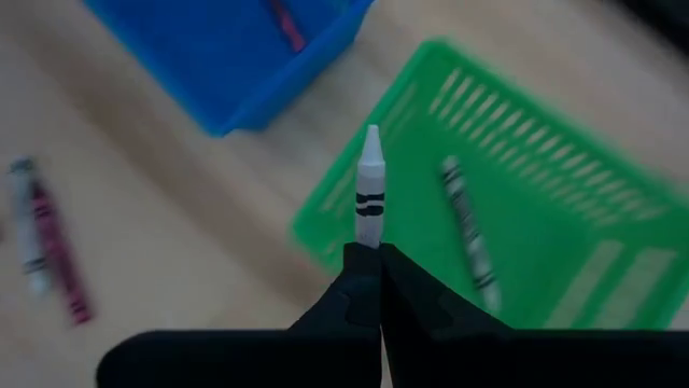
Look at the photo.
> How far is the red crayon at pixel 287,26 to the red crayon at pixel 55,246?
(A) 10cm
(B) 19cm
B
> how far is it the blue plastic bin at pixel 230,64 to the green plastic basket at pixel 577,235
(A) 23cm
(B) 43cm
A
